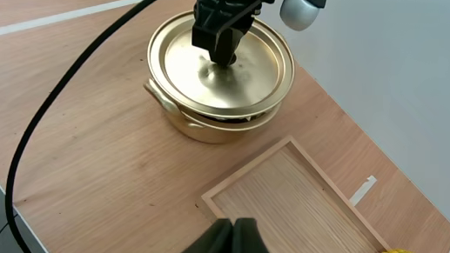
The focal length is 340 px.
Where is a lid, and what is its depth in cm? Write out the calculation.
Position in the image: (243, 89)
Opposite edges: (148, 57), (294, 75)
Size in pixels = sqrt((294 - 148)^2 + (75 - 57)^2) = 147 px
Real size ≈ 17.5 cm
Distance = focal length * real size / size in pixels = 340 * 17.5 / 147 = 40.5 cm
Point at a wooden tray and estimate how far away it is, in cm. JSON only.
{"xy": [317, 236], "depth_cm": 42.2}
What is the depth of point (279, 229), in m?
0.407
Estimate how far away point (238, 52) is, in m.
0.423
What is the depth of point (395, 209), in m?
0.507
